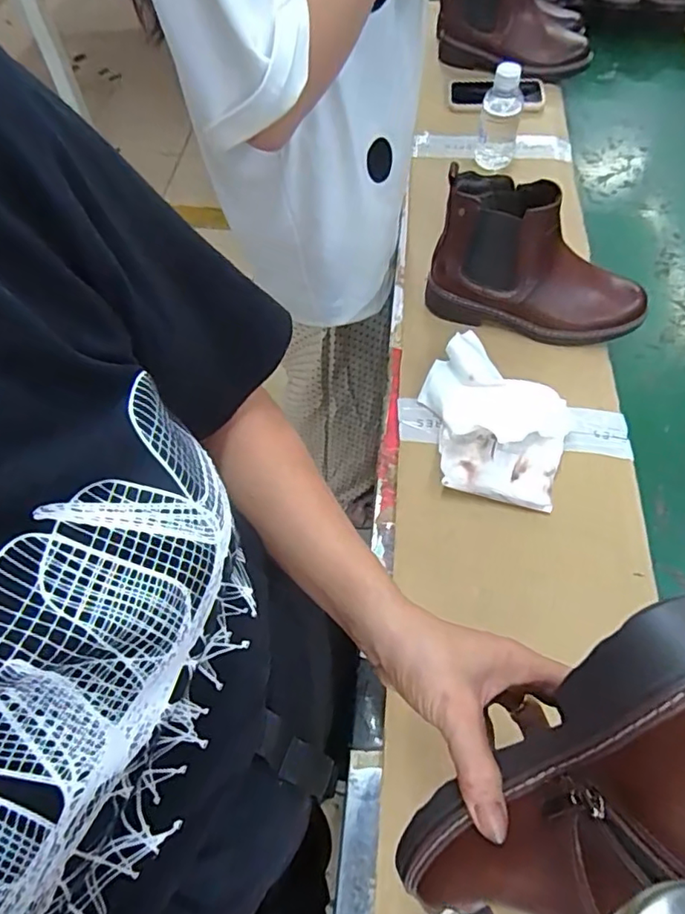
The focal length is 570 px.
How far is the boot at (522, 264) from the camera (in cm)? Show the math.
Opposite edges: (432, 254), (647, 297)
Actual size ≈ 24.7 cm
Apparent size = √((647 − 432)² + (297 − 254)²) = 219 px
Depth = focal length × actual size ÷ apparent size = 570 × 24.7 ÷ 219 = 64.3 cm
